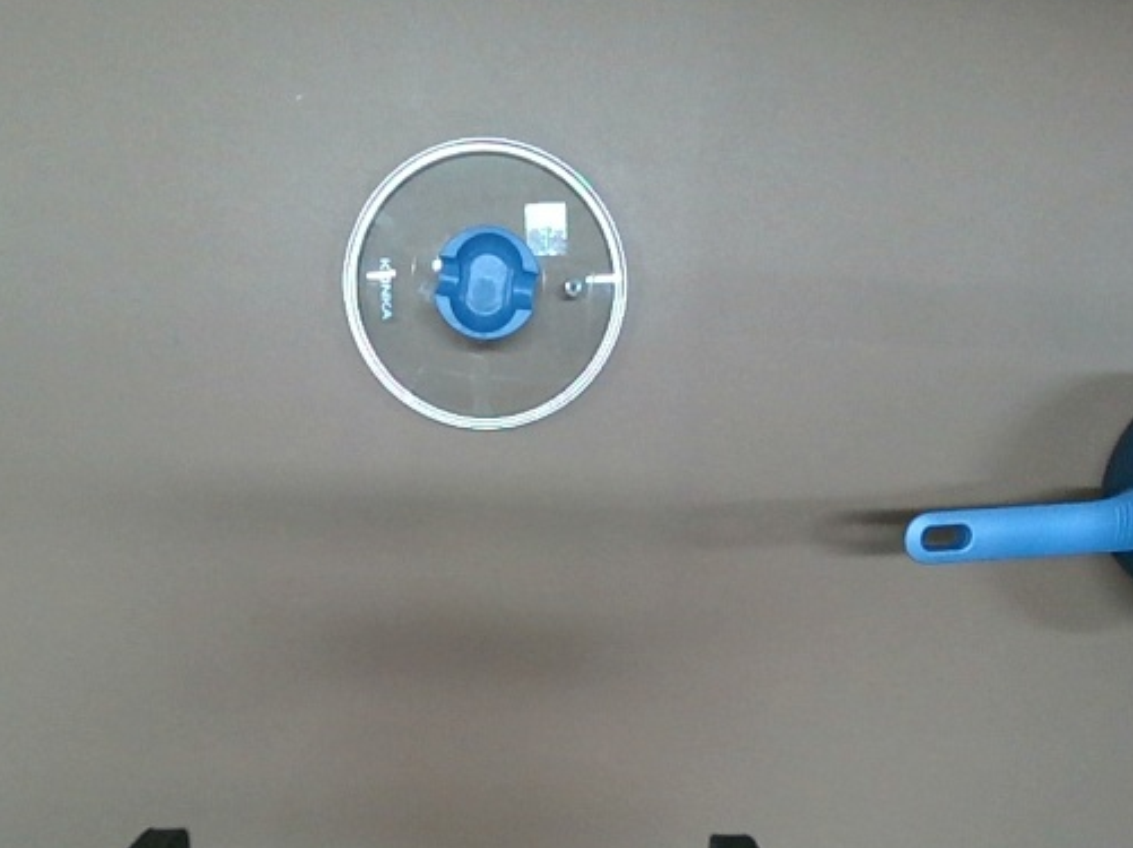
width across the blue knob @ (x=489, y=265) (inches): 2.1
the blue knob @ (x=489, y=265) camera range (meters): 0.486
